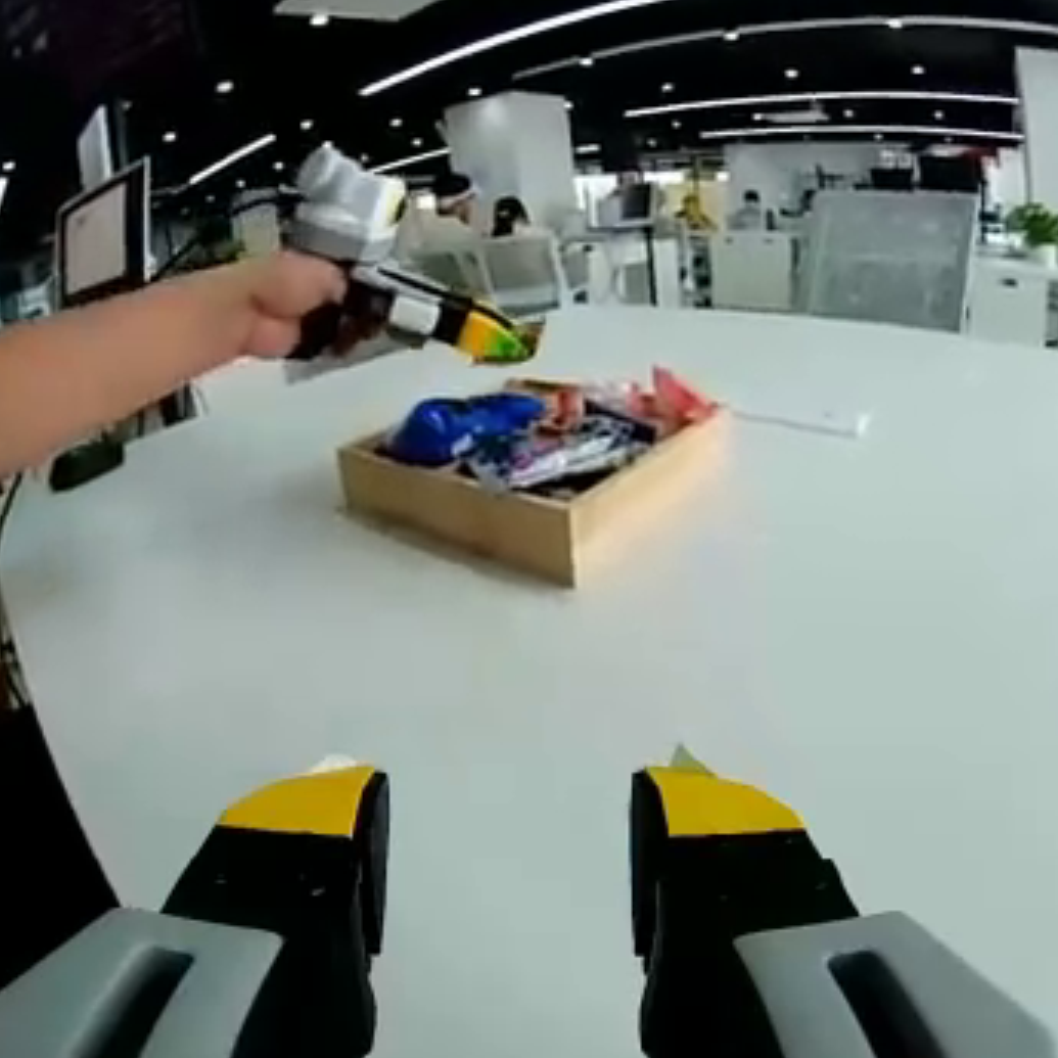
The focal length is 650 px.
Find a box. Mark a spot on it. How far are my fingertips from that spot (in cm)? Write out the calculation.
Where the fingertips would meet: at (564, 741), depth ≈ 12.8 cm
Box: at (553, 541), depth ≈ 32.9 cm
Forward = object depth − fingertip depth = 32.9 − 12.8 = 20.1 cm
Right of the fingertips ≈ 1.0 cm
Down from the fingertips ≈ -2.3 cm
Total distance = √(forward² + right² + down²) = √(20.1² + 1.0² + (-2.3)²) = 20.3 cm
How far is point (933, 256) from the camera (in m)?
1.038
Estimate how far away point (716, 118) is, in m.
5.007
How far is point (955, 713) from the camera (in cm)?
20.1
